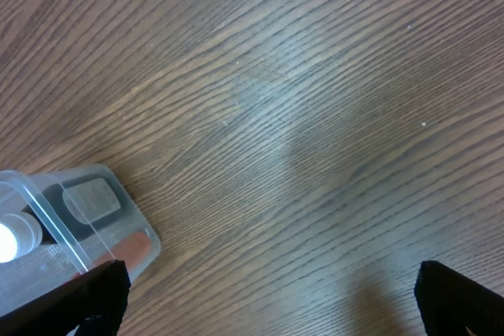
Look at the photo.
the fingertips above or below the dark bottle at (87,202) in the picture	below
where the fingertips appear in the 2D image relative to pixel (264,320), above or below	above
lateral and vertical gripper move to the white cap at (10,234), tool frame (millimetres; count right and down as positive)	(-170, 52)
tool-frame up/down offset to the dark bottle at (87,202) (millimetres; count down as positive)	62
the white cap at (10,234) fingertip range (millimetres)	199
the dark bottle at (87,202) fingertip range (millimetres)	221
